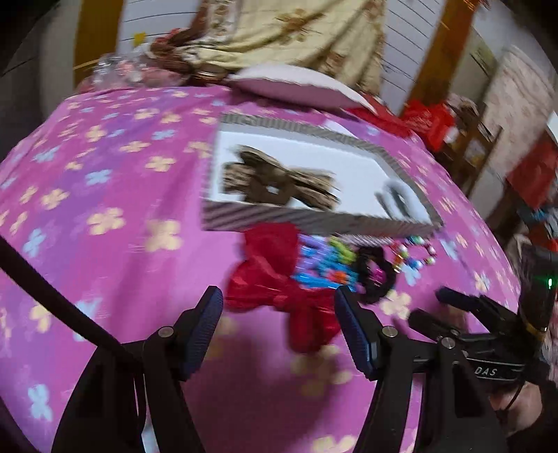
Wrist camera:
What's the depth of the red bow @ column 279, row 285 in this frame?
a. 8.8 inches
b. 5.9 inches
c. 13.1 inches

b

Now find how far the surface at column 278, row 261 is from the red bow @ column 279, row 285.

0.7 inches

If I'm looking through this camera, how far away is the surface at column 356, row 314?
a. 3.4 inches
b. 5.5 inches

a

